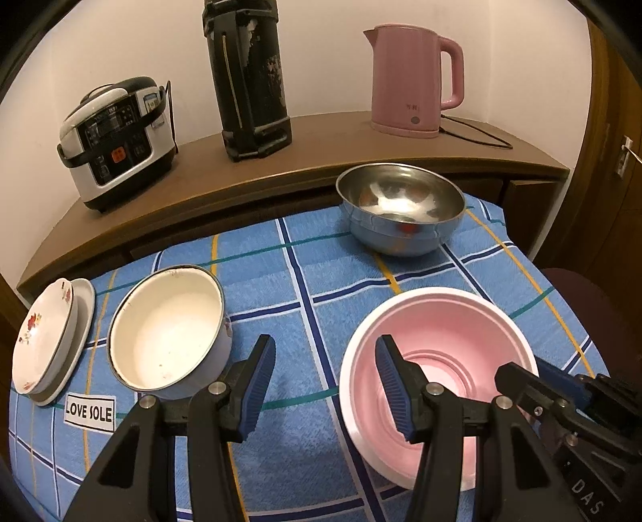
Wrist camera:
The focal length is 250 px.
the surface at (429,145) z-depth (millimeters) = 353
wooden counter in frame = Yes
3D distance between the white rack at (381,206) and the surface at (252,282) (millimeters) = No white rack in view
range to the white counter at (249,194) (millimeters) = No white counter in view
